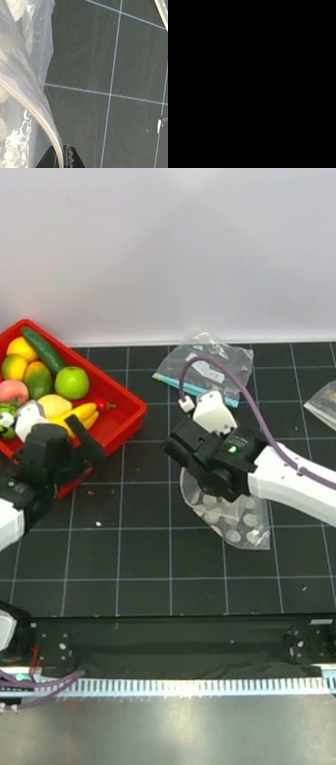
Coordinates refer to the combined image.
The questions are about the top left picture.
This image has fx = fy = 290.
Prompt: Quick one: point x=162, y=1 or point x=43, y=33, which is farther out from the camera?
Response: point x=162, y=1

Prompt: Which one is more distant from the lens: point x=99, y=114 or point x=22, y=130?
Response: point x=99, y=114

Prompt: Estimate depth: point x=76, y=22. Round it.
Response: 14in

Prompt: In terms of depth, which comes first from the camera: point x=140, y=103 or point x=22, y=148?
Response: point x=22, y=148

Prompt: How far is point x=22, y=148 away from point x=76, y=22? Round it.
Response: 6in

